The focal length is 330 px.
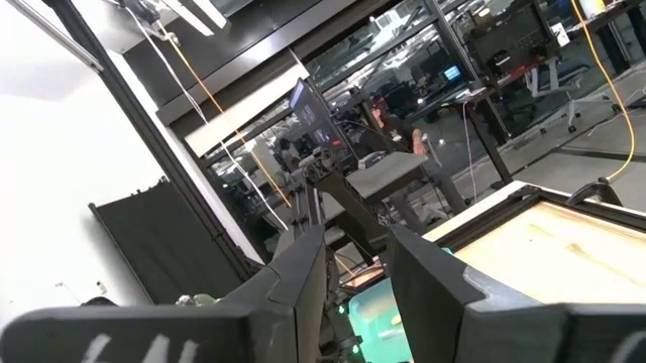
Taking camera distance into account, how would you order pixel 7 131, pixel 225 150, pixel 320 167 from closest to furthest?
1. pixel 320 167
2. pixel 7 131
3. pixel 225 150

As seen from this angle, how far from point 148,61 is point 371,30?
98.54 inches

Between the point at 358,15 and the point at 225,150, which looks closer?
the point at 358,15

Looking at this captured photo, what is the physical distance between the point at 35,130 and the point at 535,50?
4.191m

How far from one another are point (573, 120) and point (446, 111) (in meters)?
1.417

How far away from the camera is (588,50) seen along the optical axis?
3304mm

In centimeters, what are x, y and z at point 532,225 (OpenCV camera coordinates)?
(45.6, 9.9, 73.2)

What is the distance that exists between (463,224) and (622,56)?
4.014 metres

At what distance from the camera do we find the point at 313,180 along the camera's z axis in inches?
23.83

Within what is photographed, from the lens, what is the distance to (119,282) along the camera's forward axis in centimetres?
296.2

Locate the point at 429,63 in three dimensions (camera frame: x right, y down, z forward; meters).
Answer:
(1.102, -1.315, 3.617)

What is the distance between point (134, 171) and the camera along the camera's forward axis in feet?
12.266

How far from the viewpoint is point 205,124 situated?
12.214 ft

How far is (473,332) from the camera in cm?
5.6

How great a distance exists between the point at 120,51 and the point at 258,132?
1737 millimetres

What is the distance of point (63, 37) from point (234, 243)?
573 mm

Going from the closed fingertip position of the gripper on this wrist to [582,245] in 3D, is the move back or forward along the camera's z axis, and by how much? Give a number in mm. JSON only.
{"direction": "forward", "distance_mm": 484}

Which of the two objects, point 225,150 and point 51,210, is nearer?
point 51,210

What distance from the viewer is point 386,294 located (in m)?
0.761

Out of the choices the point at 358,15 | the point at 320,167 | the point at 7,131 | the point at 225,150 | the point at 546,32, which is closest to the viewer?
the point at 320,167

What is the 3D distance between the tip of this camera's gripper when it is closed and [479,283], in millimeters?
47

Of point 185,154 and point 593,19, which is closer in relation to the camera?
point 593,19

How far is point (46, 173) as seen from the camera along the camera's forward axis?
9.308 ft

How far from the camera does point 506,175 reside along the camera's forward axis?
284.4 cm

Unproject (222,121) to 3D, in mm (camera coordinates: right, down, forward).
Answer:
(-1222, -683, 3712)

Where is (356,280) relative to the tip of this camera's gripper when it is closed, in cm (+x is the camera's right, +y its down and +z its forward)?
(6.8, 27.4, 85.4)

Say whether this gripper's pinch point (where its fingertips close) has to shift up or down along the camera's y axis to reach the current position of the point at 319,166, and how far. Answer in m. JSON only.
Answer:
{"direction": "up", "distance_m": 0.047}
